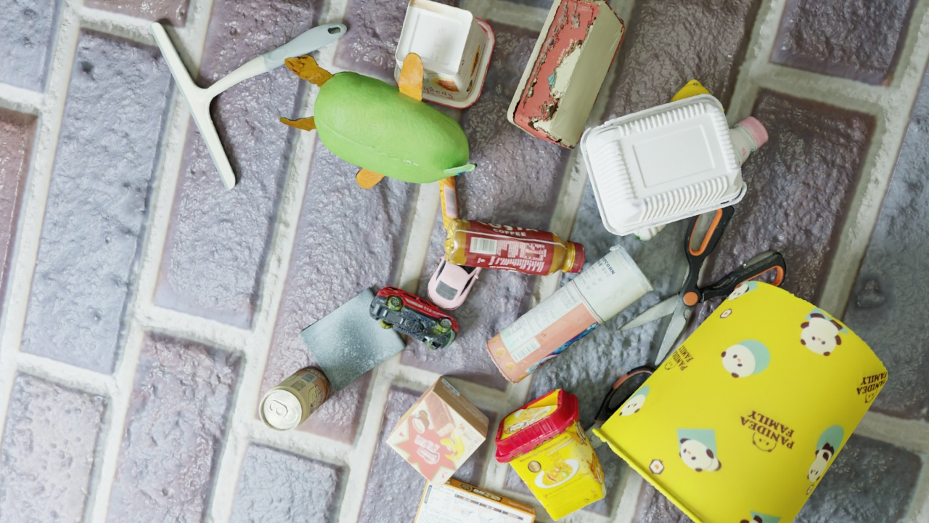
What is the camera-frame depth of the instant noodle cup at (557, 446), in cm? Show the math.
Opposite edges: (523, 405), (574, 511)
True size across the view ≈ 15.0 cm
Apparent size = √((574 − 523)² + (511 − 405)²) = 118 px
Focal length ≈ 670 px
Depth = focal length × true size ÷ apparent size = 670 × 15.0 ÷ 118 = 85.2 cm
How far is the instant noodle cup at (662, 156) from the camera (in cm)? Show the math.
Opposite edges: (591, 184), (733, 143)
True size across the view ≈ 17.1 cm
Apparent size = √((733 − 591)² + (184 − 143)²) = 148 px
Depth = focal length × true size ÷ apparent size = 670 × 17.1 ÷ 148 = 77.4 cm
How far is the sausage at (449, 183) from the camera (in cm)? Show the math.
Opposite edges: (447, 110), (450, 224)
True size across the view ≈ 14.9 cm
Apparent size = √((450 − 447)² + (224 − 110)²) = 114 px
Depth = focal length × true size ÷ apparent size = 670 × 14.9 ÷ 114 = 87.6 cm
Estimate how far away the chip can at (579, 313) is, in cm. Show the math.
Opposite edges: (494, 364), (636, 265)
True size across the view ≈ 21.9 cm
Apparent size = √((636 − 494)² + (364 − 265)²) = 173 px
Depth = focal length × true size ÷ apparent size = 670 × 21.9 ÷ 173 = 84.8 cm
